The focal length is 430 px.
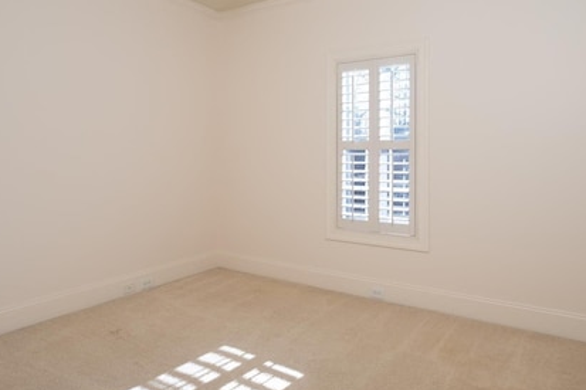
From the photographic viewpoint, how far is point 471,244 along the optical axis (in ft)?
11.1

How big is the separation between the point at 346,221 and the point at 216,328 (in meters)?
1.46

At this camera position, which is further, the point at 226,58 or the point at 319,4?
the point at 226,58

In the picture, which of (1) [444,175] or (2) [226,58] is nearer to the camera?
(1) [444,175]

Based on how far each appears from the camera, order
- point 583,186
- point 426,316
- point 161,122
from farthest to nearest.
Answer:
point 161,122 > point 426,316 > point 583,186

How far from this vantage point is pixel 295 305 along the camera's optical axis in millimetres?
3725

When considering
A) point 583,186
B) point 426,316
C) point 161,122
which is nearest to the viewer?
point 583,186

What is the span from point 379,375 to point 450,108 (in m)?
2.04

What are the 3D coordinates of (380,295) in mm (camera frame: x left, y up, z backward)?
(-767, -859, -3821)

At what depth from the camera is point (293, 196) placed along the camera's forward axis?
14.3 ft

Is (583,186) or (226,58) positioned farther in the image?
(226,58)

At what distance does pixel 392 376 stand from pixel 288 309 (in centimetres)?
123

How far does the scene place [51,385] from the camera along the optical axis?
254 centimetres

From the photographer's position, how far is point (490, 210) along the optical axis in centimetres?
328

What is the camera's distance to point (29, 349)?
298 centimetres

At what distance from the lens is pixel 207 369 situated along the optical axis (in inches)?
106

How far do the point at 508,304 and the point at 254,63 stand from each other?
324 centimetres

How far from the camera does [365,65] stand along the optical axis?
3.77 metres

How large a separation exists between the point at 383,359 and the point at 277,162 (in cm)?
227

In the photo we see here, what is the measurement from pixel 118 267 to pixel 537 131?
142 inches

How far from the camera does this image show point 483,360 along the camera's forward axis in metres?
2.73

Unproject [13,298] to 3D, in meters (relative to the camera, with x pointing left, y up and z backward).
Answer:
(2.00, -0.73, -3.27)

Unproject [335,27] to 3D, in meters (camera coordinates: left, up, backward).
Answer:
(-0.40, 1.57, -3.91)
